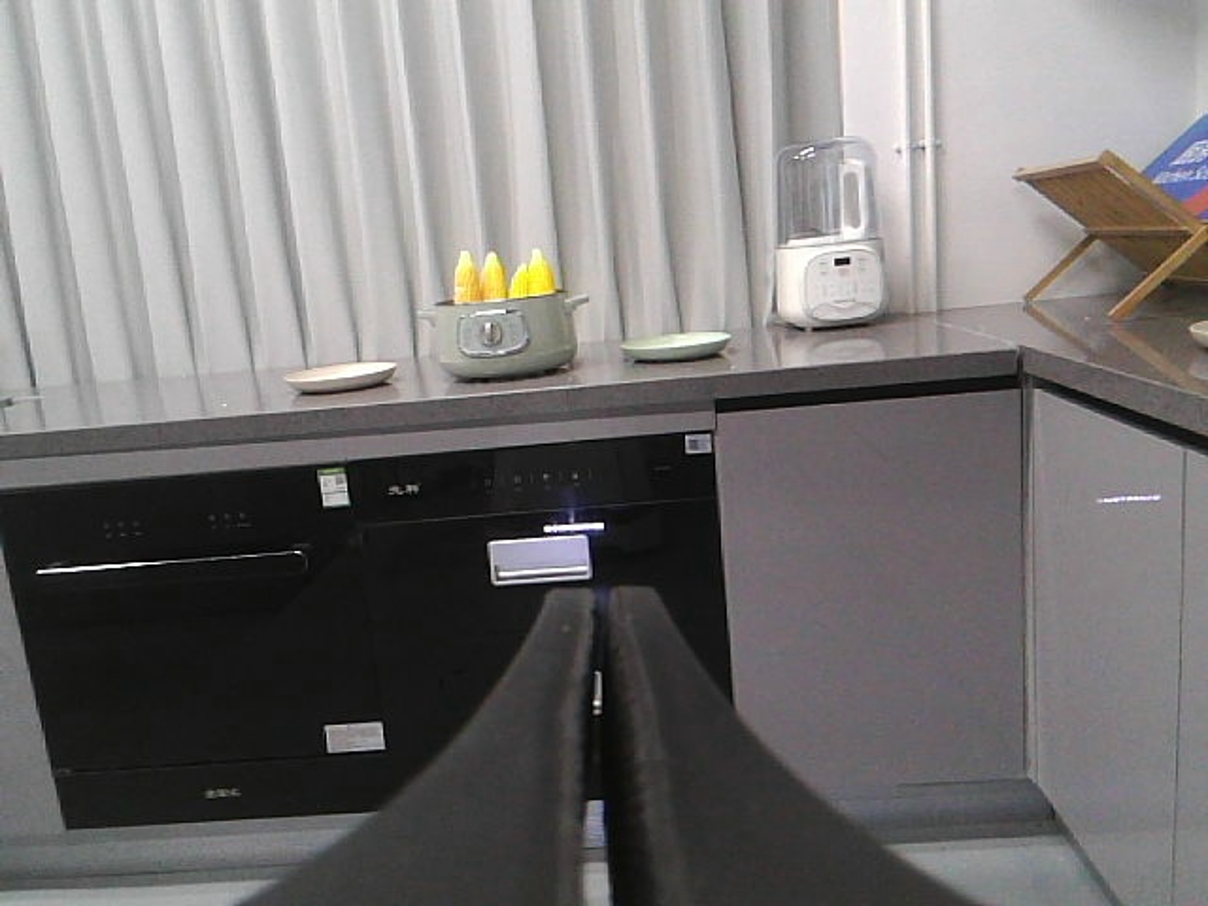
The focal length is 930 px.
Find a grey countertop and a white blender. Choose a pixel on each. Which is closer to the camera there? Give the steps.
Grey countertop: at (848, 355), depth ≈ 147.8 cm
White blender: at (829, 234), depth ≈ 184.1 cm
Compare the depths: 147.8 < 184.1
Closer: grey countertop
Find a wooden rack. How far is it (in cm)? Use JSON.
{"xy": [1112, 223], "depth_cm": 173.3}
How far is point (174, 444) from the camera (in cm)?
149.3
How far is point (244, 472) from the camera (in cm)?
150.1
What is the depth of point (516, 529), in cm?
150.2
